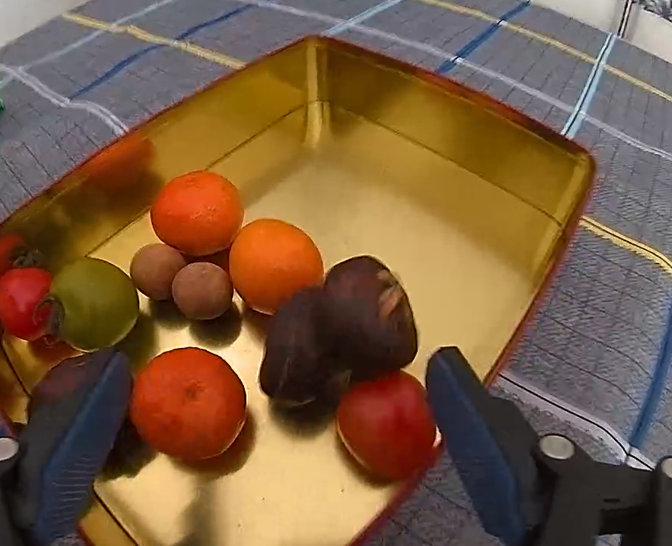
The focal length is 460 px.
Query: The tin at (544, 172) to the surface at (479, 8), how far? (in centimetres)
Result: 28.6
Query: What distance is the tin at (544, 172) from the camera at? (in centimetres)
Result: 20.7
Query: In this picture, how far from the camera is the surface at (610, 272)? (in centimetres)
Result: 20.6
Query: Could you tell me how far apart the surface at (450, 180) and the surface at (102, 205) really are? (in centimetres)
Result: 17.6
